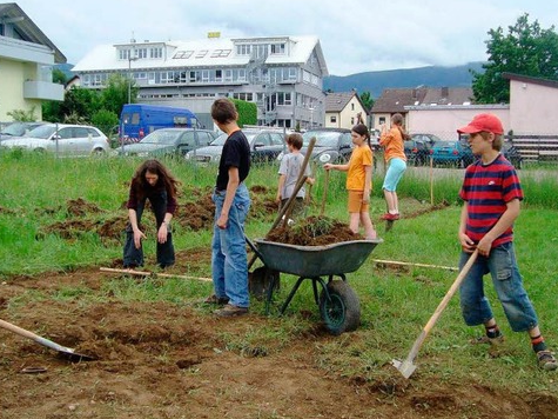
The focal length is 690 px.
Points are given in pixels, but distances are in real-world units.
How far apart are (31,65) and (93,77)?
3273 cm

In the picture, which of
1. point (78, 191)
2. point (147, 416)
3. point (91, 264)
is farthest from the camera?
point (78, 191)

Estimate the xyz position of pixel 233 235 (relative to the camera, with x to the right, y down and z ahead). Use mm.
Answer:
(-395, 228, 5923)

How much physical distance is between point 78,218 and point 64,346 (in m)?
5.63

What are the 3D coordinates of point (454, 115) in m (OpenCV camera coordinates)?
(9.90, -5.28, 38.78)

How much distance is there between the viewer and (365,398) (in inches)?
166

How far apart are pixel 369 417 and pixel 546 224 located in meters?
9.08

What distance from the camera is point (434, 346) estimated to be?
5.16 metres

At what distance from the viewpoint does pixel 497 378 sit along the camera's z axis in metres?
4.56

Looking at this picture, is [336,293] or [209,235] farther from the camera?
[209,235]

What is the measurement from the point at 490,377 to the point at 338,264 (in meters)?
1.45

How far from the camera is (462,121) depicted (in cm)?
3862

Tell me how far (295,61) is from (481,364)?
64833 millimetres

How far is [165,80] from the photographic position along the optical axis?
234 feet

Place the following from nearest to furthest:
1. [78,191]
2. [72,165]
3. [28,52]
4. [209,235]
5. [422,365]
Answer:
1. [422,365]
2. [209,235]
3. [78,191]
4. [72,165]
5. [28,52]

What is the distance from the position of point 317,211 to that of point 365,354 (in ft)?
28.0

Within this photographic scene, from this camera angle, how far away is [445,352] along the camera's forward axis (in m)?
5.04

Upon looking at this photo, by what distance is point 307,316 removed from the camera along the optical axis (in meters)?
6.00

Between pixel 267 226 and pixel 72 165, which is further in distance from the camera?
pixel 72 165

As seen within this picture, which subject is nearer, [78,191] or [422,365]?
[422,365]

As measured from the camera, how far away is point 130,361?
4.71 m

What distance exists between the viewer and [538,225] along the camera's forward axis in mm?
11862

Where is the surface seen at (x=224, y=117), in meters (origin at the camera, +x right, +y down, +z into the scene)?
(-0.46, -0.78, 5.82)
